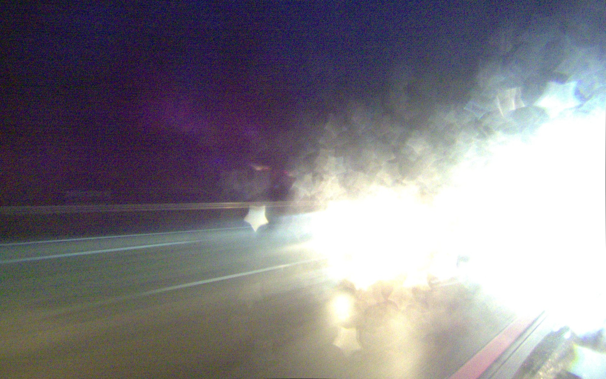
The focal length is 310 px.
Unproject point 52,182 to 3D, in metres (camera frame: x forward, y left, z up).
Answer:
(17.57, 13.84, 0.18)

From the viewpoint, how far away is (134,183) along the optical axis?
19018 mm

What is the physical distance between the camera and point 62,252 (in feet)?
22.7

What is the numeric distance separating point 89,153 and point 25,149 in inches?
108

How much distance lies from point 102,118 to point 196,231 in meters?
12.6

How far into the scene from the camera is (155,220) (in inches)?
538

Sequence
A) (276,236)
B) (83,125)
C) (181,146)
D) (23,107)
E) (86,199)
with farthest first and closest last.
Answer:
(181,146), (83,125), (23,107), (86,199), (276,236)

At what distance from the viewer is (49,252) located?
683 centimetres

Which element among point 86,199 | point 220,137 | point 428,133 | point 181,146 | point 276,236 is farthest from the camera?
point 181,146

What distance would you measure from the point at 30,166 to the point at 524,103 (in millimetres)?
75250

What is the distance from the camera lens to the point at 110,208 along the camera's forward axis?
12877mm

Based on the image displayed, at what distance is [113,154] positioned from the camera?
1963cm

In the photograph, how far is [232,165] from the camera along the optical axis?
38067 millimetres

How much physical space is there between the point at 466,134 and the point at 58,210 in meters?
53.6

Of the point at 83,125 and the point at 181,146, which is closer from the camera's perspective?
the point at 83,125

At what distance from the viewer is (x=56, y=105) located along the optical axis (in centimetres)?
1873

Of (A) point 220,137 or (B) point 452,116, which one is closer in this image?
(A) point 220,137

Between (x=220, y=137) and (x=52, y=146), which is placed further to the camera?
(x=220, y=137)

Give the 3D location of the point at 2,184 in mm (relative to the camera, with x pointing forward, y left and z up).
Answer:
(15860, 14983, 67)

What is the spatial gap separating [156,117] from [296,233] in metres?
45.3

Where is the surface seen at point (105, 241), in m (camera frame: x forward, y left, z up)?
(12.61, 7.78, -2.16)

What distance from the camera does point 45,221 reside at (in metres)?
11.7

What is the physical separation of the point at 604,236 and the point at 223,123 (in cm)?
3921
